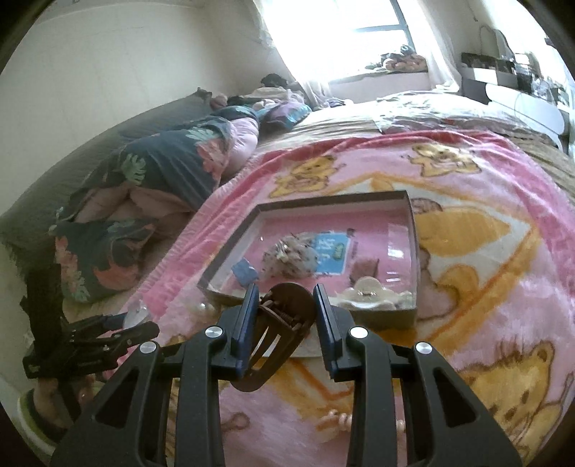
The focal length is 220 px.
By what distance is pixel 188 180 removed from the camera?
575mm

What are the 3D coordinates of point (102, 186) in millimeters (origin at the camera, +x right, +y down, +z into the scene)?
(-561, -150, 489)

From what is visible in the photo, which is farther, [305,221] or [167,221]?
[167,221]

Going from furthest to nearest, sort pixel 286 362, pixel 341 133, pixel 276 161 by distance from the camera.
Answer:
pixel 341 133 → pixel 276 161 → pixel 286 362

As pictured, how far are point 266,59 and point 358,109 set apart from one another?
6.003ft

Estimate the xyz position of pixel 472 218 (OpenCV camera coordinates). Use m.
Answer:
(0.303, -0.028, 0.261)

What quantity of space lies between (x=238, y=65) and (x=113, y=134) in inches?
80.87

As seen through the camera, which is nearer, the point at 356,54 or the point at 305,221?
the point at 305,221

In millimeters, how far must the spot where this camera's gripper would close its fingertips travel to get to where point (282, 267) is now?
180

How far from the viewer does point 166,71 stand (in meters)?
1.490

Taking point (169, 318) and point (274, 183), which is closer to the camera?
point (169, 318)

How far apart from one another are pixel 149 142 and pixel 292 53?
245.4cm

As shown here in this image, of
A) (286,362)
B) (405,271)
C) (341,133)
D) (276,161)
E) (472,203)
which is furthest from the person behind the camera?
(341,133)

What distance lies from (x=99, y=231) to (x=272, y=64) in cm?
271.2

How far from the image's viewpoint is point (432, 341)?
17.1cm

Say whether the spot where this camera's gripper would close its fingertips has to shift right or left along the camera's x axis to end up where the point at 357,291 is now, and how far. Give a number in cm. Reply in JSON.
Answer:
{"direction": "right", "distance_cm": 7.5}

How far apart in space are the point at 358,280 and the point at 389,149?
491 millimetres

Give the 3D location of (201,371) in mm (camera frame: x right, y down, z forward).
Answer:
(-25, 41, 54)

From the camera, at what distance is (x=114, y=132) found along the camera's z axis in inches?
41.87

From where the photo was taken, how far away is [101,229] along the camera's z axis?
0.530m

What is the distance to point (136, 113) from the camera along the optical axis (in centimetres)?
130.6

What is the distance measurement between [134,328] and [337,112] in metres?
1.516

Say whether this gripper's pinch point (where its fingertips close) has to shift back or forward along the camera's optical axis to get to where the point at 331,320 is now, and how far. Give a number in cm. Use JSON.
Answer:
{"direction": "back", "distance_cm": 4.5}

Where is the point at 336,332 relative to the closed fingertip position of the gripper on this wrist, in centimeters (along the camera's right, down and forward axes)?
(1.8, 0.0, -5.2)

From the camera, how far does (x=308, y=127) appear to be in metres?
1.126

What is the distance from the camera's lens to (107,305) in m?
0.456

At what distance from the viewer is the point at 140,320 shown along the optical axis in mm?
190
